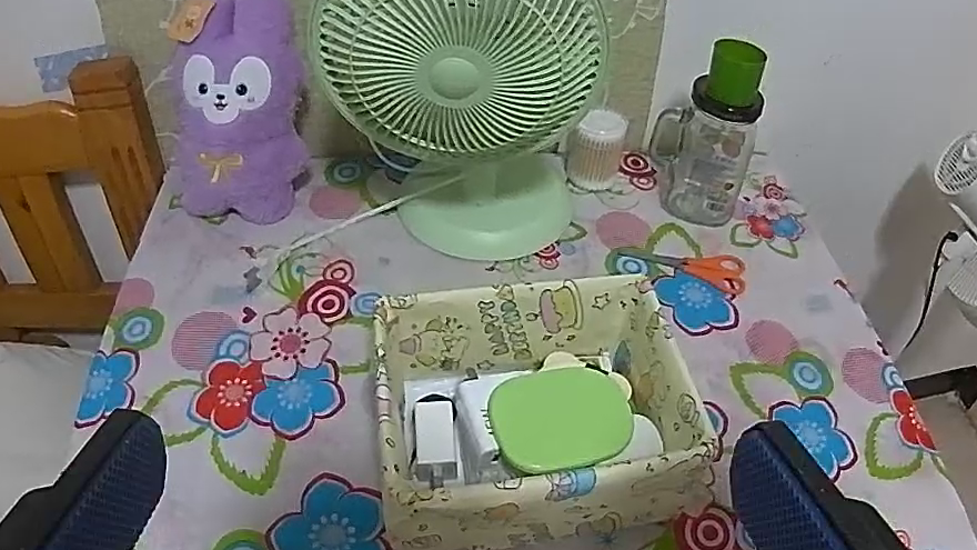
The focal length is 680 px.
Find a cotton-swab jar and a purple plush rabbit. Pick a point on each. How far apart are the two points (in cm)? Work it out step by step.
Cotton-swab jar: at (597, 150), depth ≈ 68.1 cm
Purple plush rabbit: at (237, 111), depth ≈ 60.8 cm
Offset across the image ≈ 34.9 cm
Depth offset = 68.1 - 60.8 = 7.3 cm
Straight-line distance = sqrt(offset across the image^2 + depth offset^2) = sqrt(34.9^2 + 7.3^2) = 35.7 cm
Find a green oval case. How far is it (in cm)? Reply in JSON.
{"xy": [555, 422], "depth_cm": 41.2}
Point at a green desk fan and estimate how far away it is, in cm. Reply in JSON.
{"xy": [459, 78], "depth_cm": 46.2}
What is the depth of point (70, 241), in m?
0.77
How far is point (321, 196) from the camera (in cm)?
70.3
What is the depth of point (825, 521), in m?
0.08
